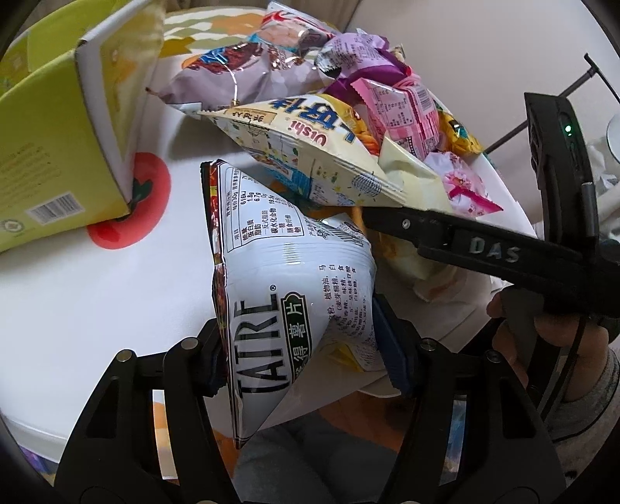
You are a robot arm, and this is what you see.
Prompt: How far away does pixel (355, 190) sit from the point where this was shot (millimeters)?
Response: Estimated at 111 mm.

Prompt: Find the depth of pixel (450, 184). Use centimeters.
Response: Around 21.9 cm.

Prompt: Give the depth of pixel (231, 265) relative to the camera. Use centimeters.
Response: Looks like 7.8 cm.

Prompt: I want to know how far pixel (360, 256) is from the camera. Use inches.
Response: About 3.5 in from the camera.

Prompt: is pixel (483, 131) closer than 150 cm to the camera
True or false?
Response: true

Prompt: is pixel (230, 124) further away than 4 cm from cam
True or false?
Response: true

